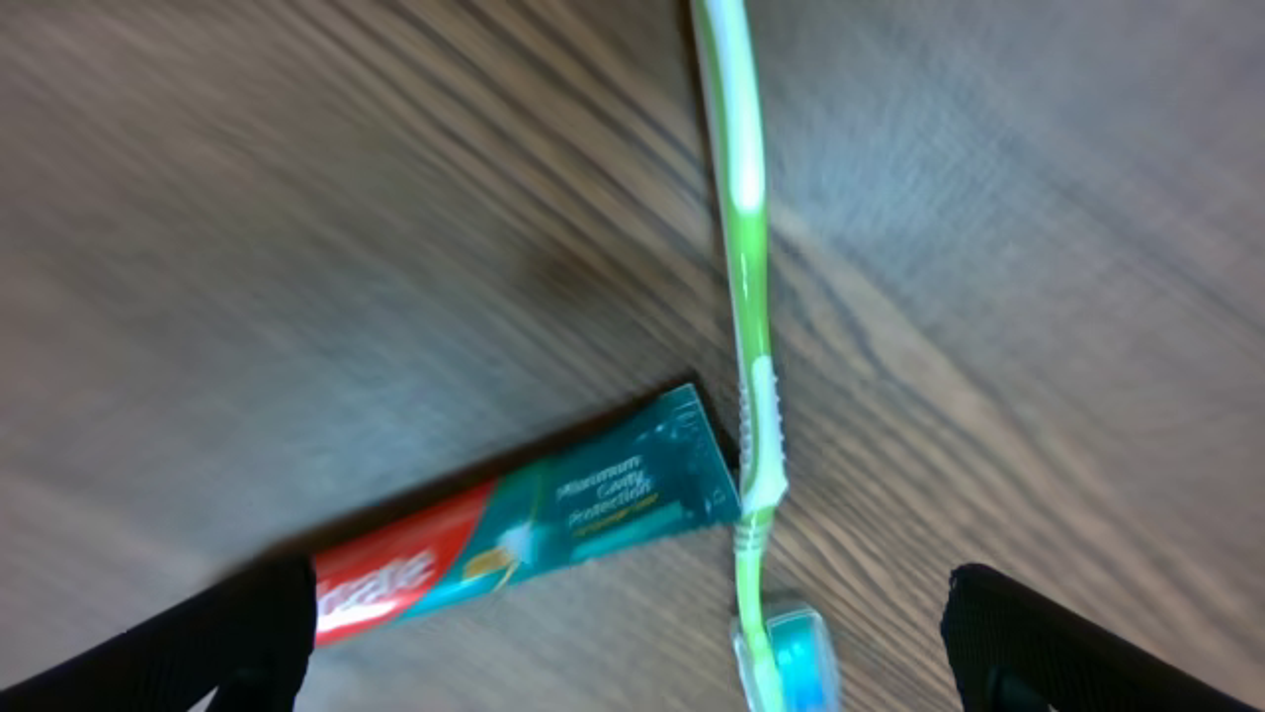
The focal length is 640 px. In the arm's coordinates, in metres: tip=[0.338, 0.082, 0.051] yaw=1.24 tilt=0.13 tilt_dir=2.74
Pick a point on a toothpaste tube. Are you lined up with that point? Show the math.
Toothpaste tube: pixel (635, 485)
Spot straight below the gripper: (628, 433)
Gap right in the image ≈ 0.001 m
Gap up in the image ≈ -0.011 m
Image right, in the arm's axes = (cos(yaw), sin(yaw)) = (cos(1.24), sin(1.24)) = (0.325, 0.946)
Image up, in the arm's axes = (-sin(yaw), cos(yaw)) = (-0.946, 0.325)
Move = gap right · image right + gap up · image up = 0.001 · (0.325, 0.946) + (-0.011) · (-0.946, 0.325) = (0.011, -0.003) m
New position = tip + move = (0.338, 0.082) + (0.011, -0.003) = (0.349, 0.079) m
Distance to move = √(0.011² + (-0.003)²) = 0.011 m
Lined up (within 0.02 m)? 0.011 < 0.02, so yes
